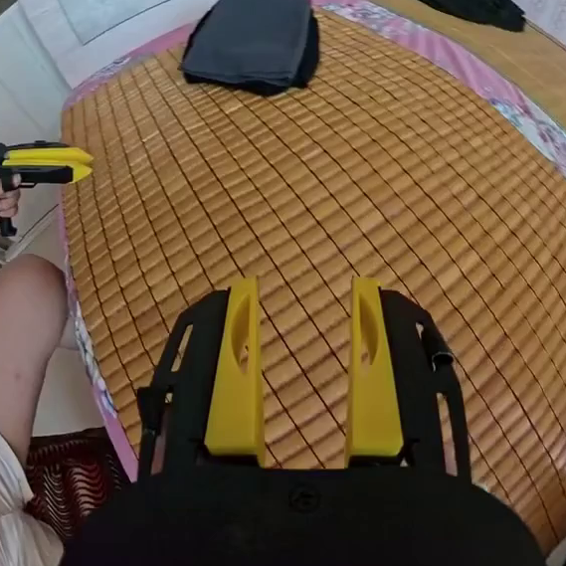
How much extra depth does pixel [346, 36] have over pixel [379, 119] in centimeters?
Approximately 10.8 centimetres.
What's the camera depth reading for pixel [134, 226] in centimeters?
Approximately 36.3 centimetres.
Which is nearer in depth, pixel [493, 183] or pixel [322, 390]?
Pixel [322, 390].
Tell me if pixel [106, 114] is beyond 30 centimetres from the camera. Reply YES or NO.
YES.
